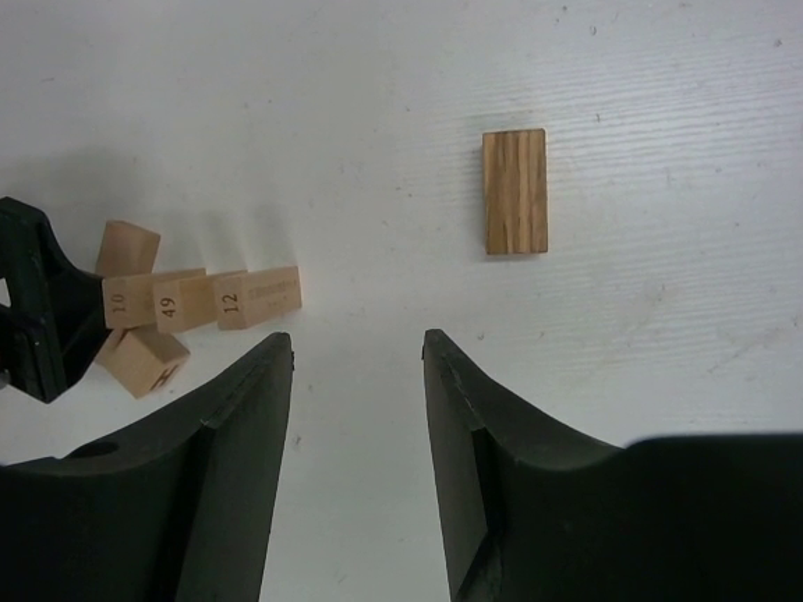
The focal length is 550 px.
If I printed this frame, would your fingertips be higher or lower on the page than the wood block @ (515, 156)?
lower
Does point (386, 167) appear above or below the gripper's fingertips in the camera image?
above
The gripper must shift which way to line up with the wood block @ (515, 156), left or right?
right
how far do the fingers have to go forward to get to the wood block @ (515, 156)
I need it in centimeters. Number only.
13.1
